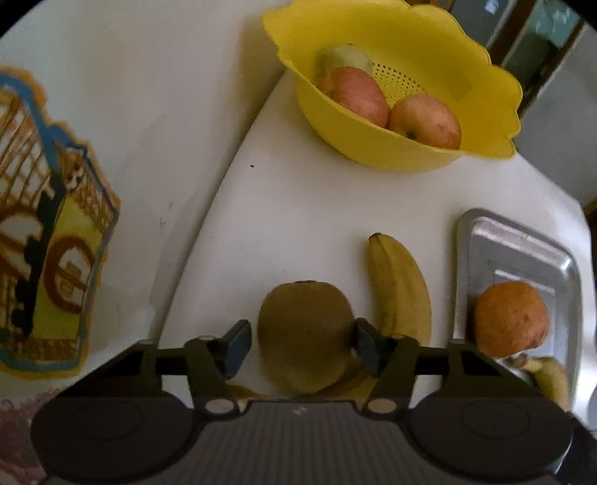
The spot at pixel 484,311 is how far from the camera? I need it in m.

0.166 meters.

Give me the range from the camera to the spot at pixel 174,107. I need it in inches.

4.5 inches.

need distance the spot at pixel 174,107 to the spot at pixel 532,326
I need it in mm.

251 millimeters.

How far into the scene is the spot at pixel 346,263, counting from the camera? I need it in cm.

19.7 centimeters.

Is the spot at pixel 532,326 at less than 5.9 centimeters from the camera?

No.

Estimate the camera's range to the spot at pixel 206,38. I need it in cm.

11.2 centimeters.

